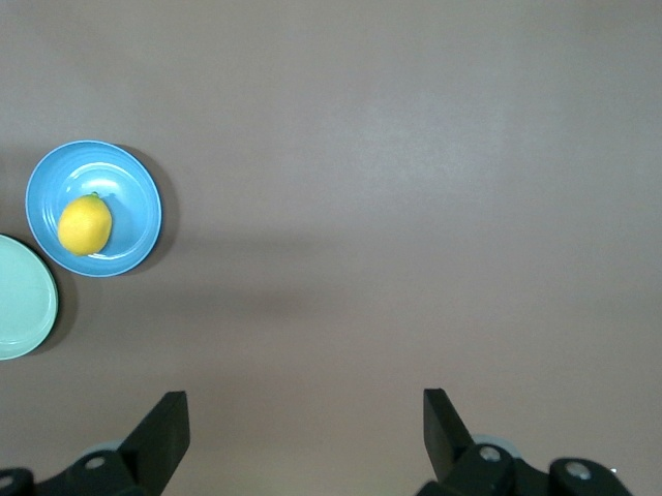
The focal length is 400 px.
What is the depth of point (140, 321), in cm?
63.0
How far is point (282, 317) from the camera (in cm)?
62.3
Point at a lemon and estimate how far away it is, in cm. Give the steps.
Position in the image: (86, 221)
Edges: (72, 201), (97, 251)
Apparent span = √((97 − 72)² + (251 − 201)²) = 56 px
Real span ≈ 7.7 cm
Depth = focal length × real span ÷ apparent span = 400 × 7.7 ÷ 56 = 55.0 cm
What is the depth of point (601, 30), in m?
0.55
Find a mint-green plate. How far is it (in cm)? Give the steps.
Position in the image: (28, 291)
Edges: (28, 249), (28, 351)
Apparent span = 351 − 249 = 102 px
Real span ≈ 16.1 cm
Depth = focal length × real span ÷ apparent span = 400 × 16.1 ÷ 102 = 63.1 cm
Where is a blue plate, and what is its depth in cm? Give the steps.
Position in the image: (81, 167)
Edges: (93, 141), (93, 276)
Apparent span = 276 − 141 = 135 px
Real span ≈ 20.0 cm
Depth = focal length × real span ÷ apparent span = 400 × 20.0 ÷ 135 = 59.3 cm
